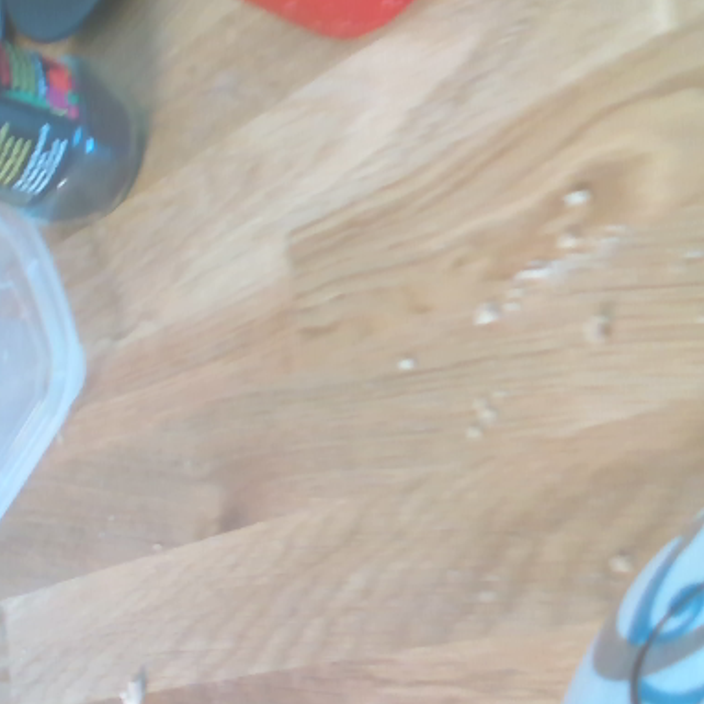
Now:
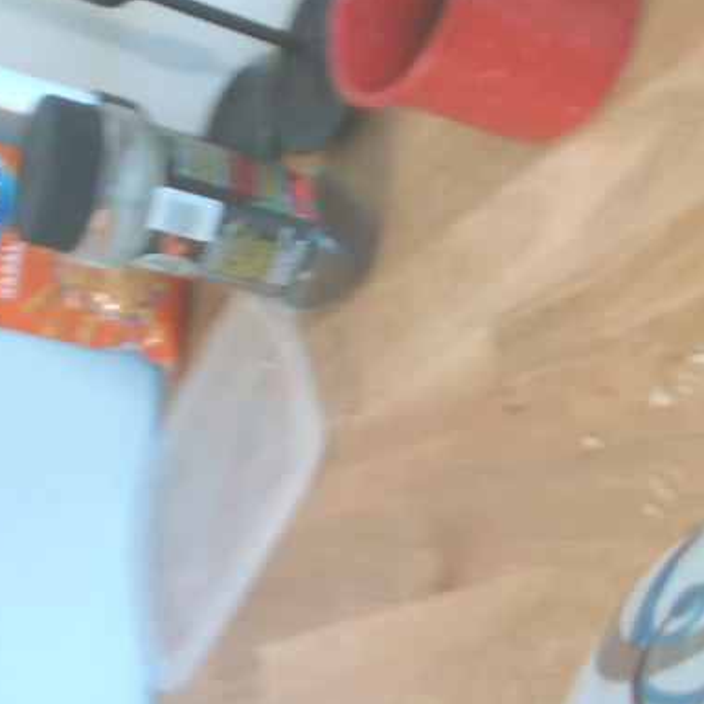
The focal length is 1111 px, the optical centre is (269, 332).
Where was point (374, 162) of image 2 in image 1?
[137, 57]
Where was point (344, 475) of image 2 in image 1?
[107, 406]
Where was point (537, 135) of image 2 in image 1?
[343, 30]
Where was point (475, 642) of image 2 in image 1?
[270, 582]
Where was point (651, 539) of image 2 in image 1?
[476, 465]
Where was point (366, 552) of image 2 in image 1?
[136, 490]
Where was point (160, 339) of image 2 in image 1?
out of view
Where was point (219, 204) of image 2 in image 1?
out of view
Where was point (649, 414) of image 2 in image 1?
[473, 333]
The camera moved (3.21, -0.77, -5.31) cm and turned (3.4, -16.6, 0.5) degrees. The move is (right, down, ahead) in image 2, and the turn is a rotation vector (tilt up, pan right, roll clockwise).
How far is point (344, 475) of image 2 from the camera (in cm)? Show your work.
In image 1: (107, 406)
Lens distortion: small
With the camera's turn undone = (107, 406) rotated by (-3.4, 16.6, -0.5) degrees = (432, 473)
Disparity in x = 432 − 344 = 88 px
Pixels from centre = 432 − 269 = 163 px
Depth = (focal length × move right − pixels from centre × move ahead) / disparity = (1111 × 3.21 − 163 × (-5.31)) / 88 = (3566.31 − (-865.53)) / 88 = 4431.84 / 88 = 50.4 cm
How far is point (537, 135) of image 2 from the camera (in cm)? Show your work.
In image 1: (343, 30)
Lens distortion: small
With the camera's turn undone = (343, 30) rotated by (-3.4, 16.6, -0.5) degrees = (676, 81)
Disparity in x = 676 − 537 = 139 px
Pixels from centre = 676 − 269 = 407 px
Depth = (focal length × move right − pixels from centre × move ahead) / disparity = (1111 × 3.21 − 407 × (-5.31)) / 139 = (3566.31 − (-2161.17)) / 139 = 5727.48 / 139 = 41.2 cm
